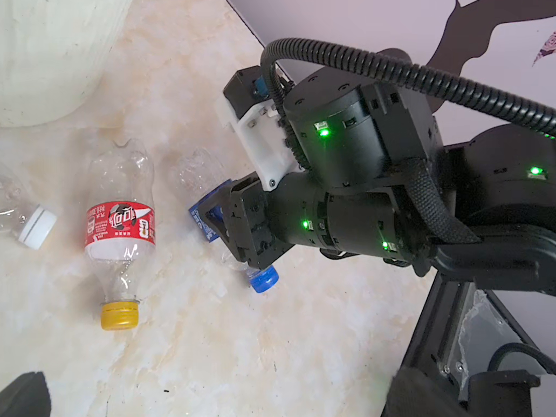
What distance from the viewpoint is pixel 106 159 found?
1.108 feet

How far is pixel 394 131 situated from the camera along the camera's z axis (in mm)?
203

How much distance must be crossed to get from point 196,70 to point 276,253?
301 mm

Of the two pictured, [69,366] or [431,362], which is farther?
[431,362]

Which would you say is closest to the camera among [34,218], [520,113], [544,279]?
[520,113]

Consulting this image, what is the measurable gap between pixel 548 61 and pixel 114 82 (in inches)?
21.12

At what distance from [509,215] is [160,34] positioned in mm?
450

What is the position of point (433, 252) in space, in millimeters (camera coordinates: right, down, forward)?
(83, 22, 220)

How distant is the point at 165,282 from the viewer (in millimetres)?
353

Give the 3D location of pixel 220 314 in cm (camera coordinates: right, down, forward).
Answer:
(-6.2, 10.2, 37.7)

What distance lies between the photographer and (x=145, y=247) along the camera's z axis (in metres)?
0.296

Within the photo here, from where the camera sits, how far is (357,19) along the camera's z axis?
1.907 feet

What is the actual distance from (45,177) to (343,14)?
0.496 metres

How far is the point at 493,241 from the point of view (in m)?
0.201

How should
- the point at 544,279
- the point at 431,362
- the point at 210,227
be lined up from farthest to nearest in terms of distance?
the point at 431,362 > the point at 210,227 > the point at 544,279

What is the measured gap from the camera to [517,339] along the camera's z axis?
0.680 m

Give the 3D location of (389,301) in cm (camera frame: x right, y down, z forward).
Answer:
(14.7, 11.8, 54.3)

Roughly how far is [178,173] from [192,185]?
0.020 metres

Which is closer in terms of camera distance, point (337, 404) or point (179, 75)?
point (337, 404)

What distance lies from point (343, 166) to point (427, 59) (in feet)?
1.422

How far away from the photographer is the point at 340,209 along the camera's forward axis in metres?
0.255

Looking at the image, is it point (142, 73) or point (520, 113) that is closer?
point (520, 113)

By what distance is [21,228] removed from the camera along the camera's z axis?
268 millimetres
